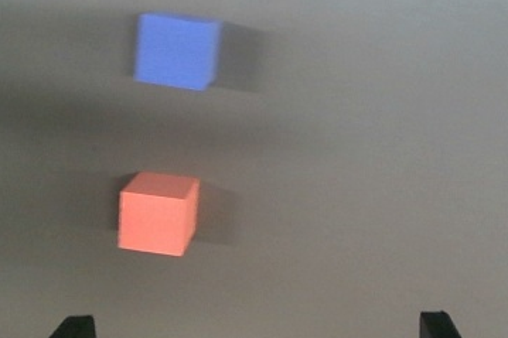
1. From the wrist camera's view, if the gripper slides left, is it moving toward or away from the orange block seen at (157, 205)?
toward
2. Using clock directions with 12 straight ahead, is the blue block seen at (176, 44) nearer 9 o'clock or 3 o'clock for someone in front of the camera facing it?
3 o'clock
